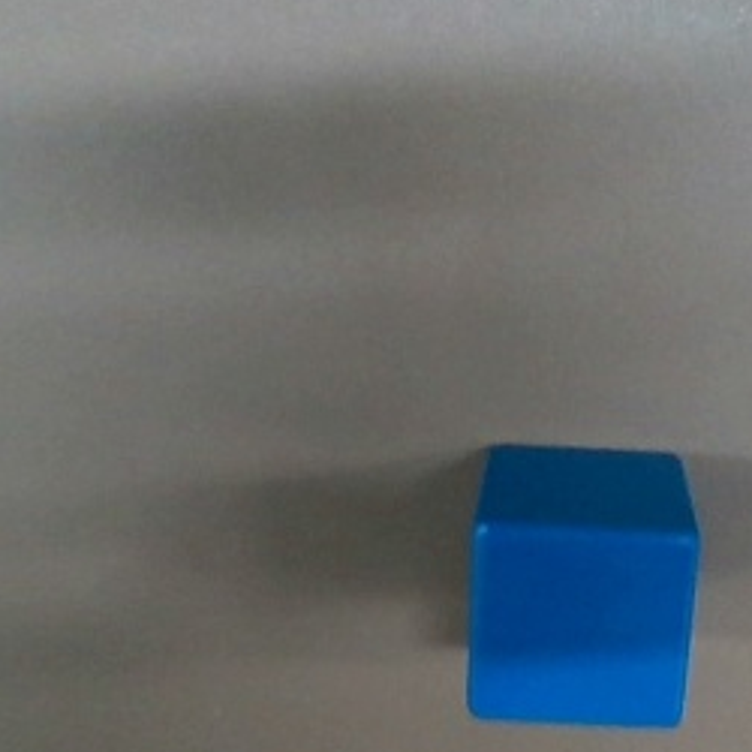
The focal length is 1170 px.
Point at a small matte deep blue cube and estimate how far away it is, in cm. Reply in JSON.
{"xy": [582, 533], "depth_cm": 25.5}
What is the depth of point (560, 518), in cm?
25.9
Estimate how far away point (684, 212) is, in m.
0.28
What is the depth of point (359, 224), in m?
0.28
